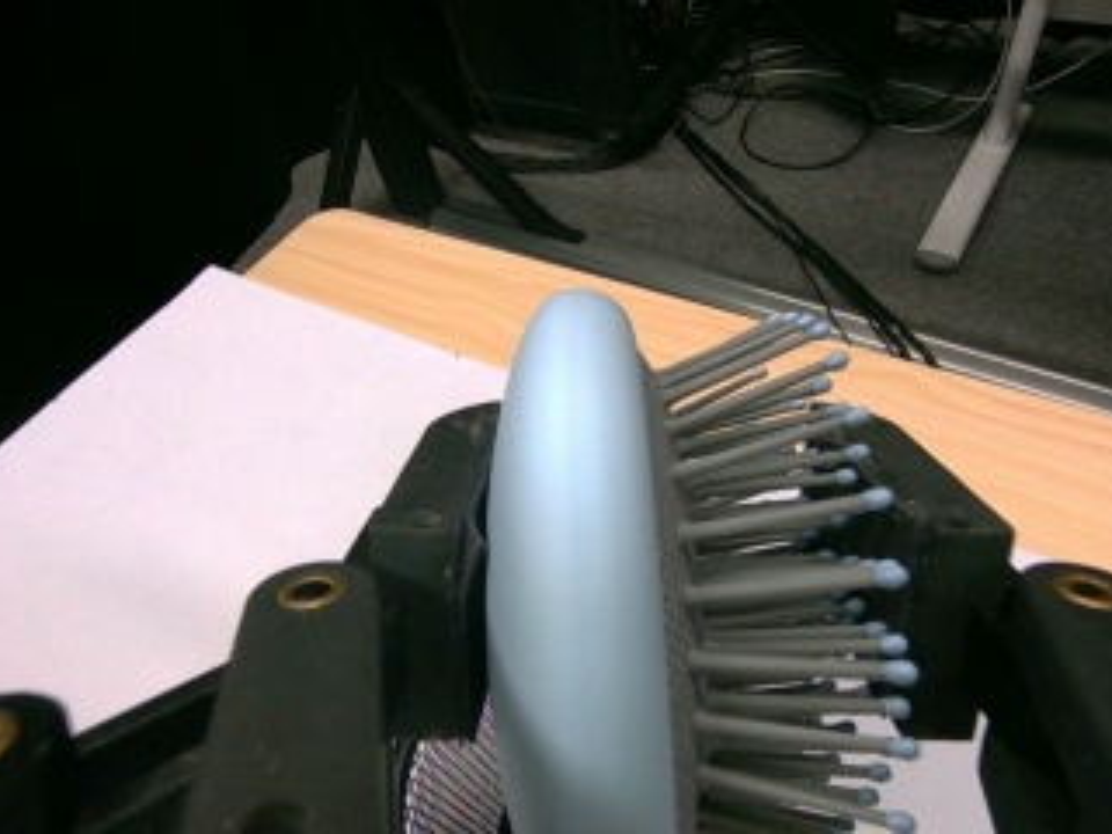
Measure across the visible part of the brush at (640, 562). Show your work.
Physical span ≈ 4.1 cm
Endpoints: (491, 562), (901, 562)
Apparent span = 901 − 491 = 410 px
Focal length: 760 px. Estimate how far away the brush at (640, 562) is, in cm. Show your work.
Distance from the camera = focal length × physical span / apparent span = 760 × 4.1 / 410 = 7.6 cm
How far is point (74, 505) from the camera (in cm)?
37.1
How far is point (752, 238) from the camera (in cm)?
141.5
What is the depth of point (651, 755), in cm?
6.7
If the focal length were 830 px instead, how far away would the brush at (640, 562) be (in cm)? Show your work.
Distance from the camera = focal length × physical span / apparent span = 830 × 4.1 / 410 = 8.3 cm
